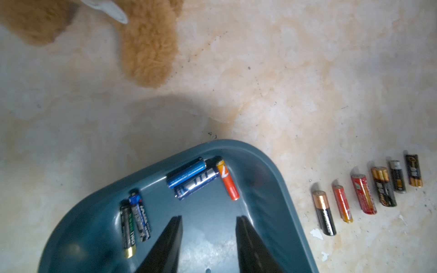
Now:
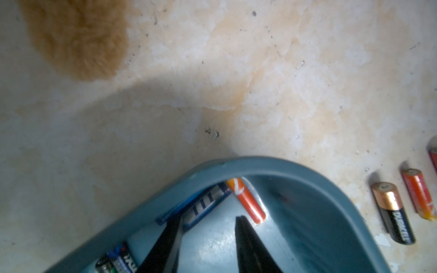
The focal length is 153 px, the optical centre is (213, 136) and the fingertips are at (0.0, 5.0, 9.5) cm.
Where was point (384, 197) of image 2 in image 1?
[318, 199]
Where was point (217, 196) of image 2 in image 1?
[211, 175]
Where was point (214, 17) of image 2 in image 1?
[224, 65]
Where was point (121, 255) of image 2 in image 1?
[139, 204]
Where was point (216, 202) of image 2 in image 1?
[209, 179]
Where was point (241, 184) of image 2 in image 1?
[226, 171]
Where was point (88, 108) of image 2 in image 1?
[136, 103]
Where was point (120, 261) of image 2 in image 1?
[138, 208]
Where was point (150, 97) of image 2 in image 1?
[177, 104]
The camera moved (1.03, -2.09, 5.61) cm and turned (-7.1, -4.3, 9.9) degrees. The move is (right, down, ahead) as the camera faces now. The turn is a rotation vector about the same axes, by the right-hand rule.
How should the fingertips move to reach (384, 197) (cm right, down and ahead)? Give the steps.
Match in image 1: (318, 199)
Lens distortion: small
With the camera's turn undone = (318, 199) rotated by (7.1, 4.3, -9.9) degrees = (340, 161)
Shift in x = 340 - 384 = -44 px
Pixels from centre = 340 - 213 = 127 px
Depth = (focal length · move right - pixels from centre · move ahead) / shift = (153 · 1.03 - 127 · 5.61) / (-44) = (157.59 - 712.47) / (-44) = -554.88 / (-44) = 12.6 cm
Right of the camera ≈ 14.2 cm
Down from the camera ≈ 4.7 cm
From the fingertips = (right, down, depth) - fingertips = (14.2, 4.7, 12.6) - (0.0, 5.0, 9.5) = (14.2, -0.3, 3.1) cm
Between the fingers? no
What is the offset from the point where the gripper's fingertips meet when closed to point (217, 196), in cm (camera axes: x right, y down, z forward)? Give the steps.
Match in image 1: (211, 175)
Lens distortion: small
With the camera's turn undone = (211, 175) rotated by (7.1, 4.3, -9.9) degrees = (227, 154)
Shift in y = 154 - 196 = -42 px
Pixels from centre = 154 - 136 = 18 px
Depth = (focal length · move down - pixels from centre · move ahead) / shift = (153 · (-2.09) - 18 · 5.61) / (-42) = (-319.77 - 100.98) / (-42) = -420.75 / (-42) = 10.0 cm
Right of the camera ≈ 0.3 cm
Down from the camera ≈ 3.7 cm
From the fingertips = (right, down, depth) - fingertips = (0.3, 3.7, 10.0) - (0.0, 5.0, 9.5) = (0.3, -1.3, 0.5) cm
Between the fingers? maybe
